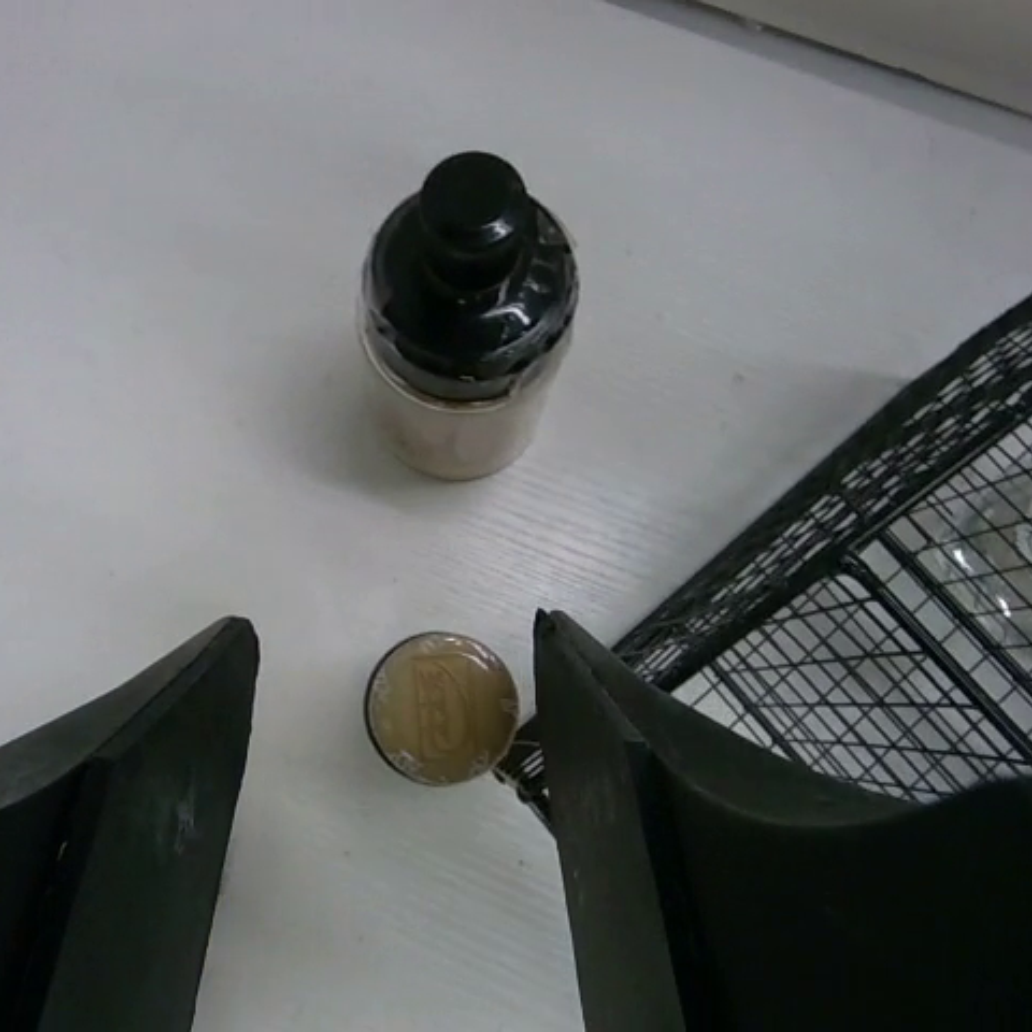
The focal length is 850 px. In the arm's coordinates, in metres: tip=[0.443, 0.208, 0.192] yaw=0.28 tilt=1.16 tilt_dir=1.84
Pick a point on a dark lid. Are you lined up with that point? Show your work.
Dark lid: pixel (467, 323)
Spot straight below the gripper: (396, 645)
Gap right in the picture ~ 0.017 m
Gap up in the picture ~ 0.085 m
Picture right, in the arm's axes = (cos(yaw), sin(yaw)) = (cos(0.28), sin(0.28)) = (0.961, 0.276)
Picture up, in the arm's axes = (-sin(yaw), cos(yaw)) = (-0.276, 0.961)
Move = gap right * picture right + gap up * picture up = 0.017 * (0.961, 0.276) + 0.085 * (-0.276, 0.961) = (-0.007, 0.086) m
Target = tip + move = (0.443, 0.208) + (-0.007, 0.086) = (0.436, 0.294) m
Distance to move = sqrt((-0.007)**2 + 0.086**2) = 0.086 m
Lined up (within 0.02 m)? 0.086 >= 0.02, so no
